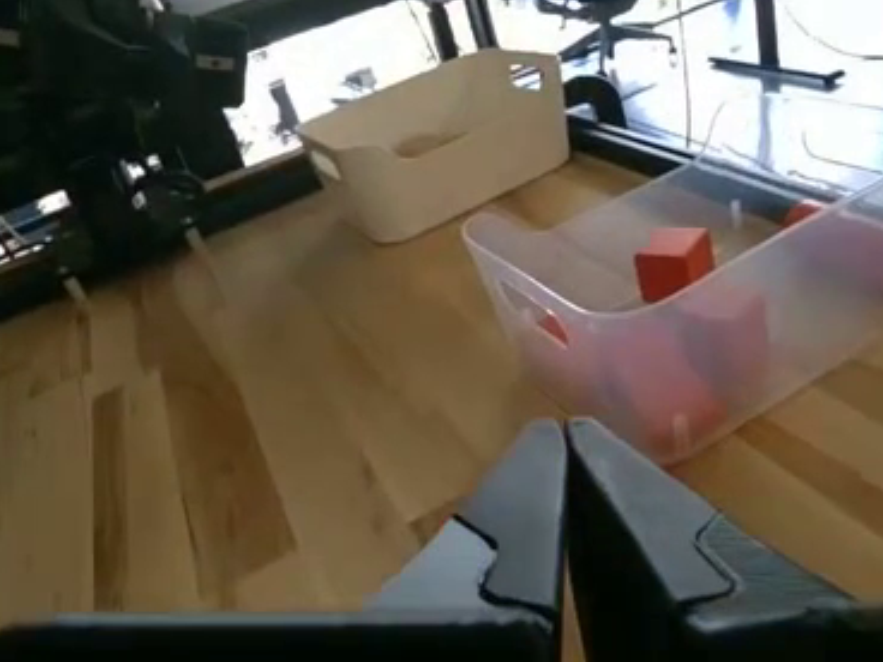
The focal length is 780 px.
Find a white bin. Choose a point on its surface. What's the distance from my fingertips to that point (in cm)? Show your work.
Where the fingertips would meet: pixel (565, 449), depth ≈ 10.9 cm
White bin: pixel (473, 137), depth ≈ 59.4 cm
Forward = object depth - fingertip depth = 59.4 - 10.9 = 48.5 cm
Right of the fingertips ≈ -2.3 cm
Down from the fingertips ≈ -15.4 cm
Straight-line distance = √(forward² + right² + down²) = √(48.5² + (-2.3)² + (-15.4)²) = 50.9 cm
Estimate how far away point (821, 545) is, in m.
0.275
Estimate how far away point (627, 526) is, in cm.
7.3
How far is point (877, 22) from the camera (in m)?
3.808
